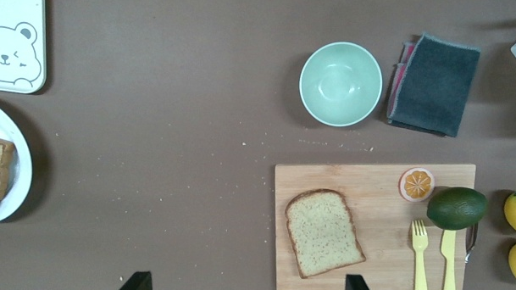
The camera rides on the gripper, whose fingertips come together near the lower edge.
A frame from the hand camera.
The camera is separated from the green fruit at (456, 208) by 48.6 cm.
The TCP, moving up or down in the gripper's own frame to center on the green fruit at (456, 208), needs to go 4.5 cm down.
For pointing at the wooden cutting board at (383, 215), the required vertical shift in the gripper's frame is down.
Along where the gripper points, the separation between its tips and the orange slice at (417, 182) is 36.9 cm.
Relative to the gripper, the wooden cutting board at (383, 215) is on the right.
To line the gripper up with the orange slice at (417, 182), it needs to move 25.0 cm to the right.
